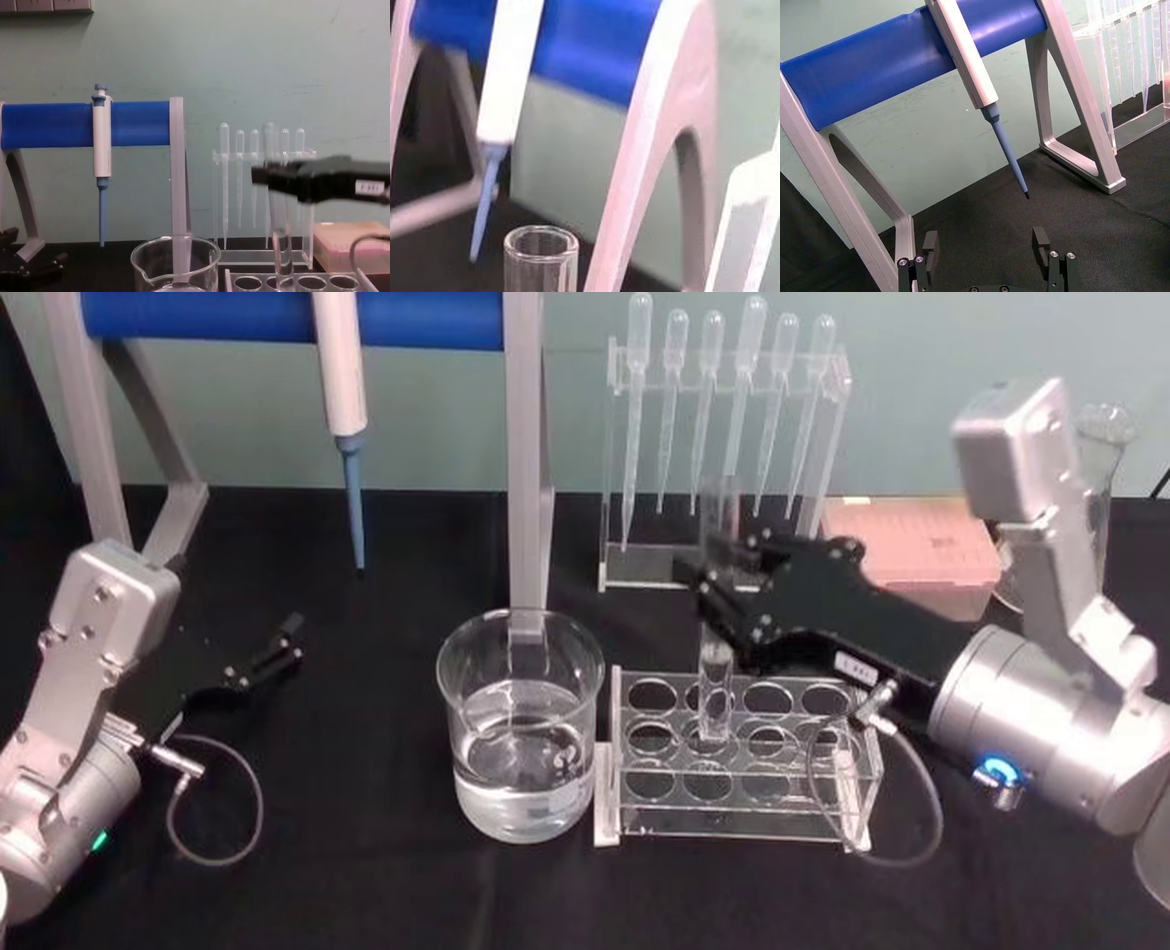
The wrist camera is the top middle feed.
[request] Please tell me the depth of the spot at pixel (726, 179) as seen from the camera. I need it in centimeters. Just the number.
[reply] 82.8
[request] Less than 20 cm between the lens and the spot at pixel (499, 15)? Return a boolean.
[reply] False
[request] Which of the spot at pixel (668, 144) and the spot at pixel (452, 199) is the camera farther from?
[reply] spot at pixel (452, 199)
[request] Tell me how far into the scene the spot at pixel (456, 254) sits, measured from the camera. I need it in centimeters. Just the number.
[reply] 56.3
[request] The spot at pixel (456, 254) to the spot at pixel (726, 179), how far, in centimeters? Just the number.
[reply] 42.1
